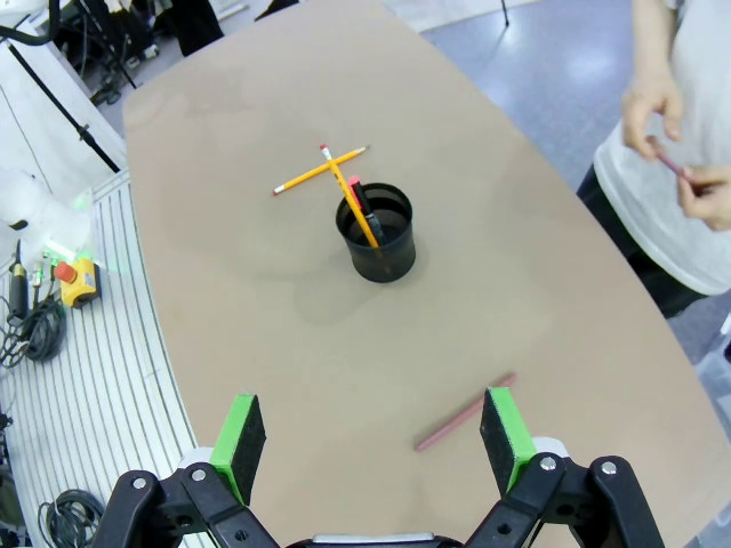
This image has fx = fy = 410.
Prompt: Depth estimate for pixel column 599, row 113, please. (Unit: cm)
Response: Around 171.2 cm

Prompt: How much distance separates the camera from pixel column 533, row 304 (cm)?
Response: Around 47.7 cm

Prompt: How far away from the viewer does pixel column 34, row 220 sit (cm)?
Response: Around 65.6 cm

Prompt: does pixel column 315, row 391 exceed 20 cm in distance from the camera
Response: Yes

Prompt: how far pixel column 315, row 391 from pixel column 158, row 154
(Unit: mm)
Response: Around 523 mm

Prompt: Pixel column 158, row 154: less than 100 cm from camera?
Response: Yes

